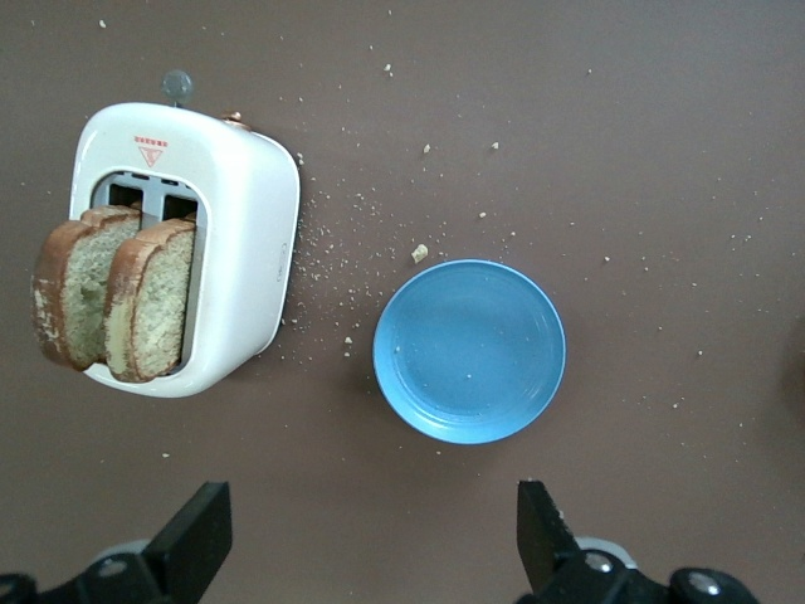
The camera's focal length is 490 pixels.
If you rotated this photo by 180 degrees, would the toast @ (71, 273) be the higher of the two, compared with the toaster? yes
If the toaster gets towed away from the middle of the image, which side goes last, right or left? right
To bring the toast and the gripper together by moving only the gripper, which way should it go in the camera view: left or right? left
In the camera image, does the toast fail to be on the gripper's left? no
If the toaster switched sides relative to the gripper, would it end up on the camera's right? yes
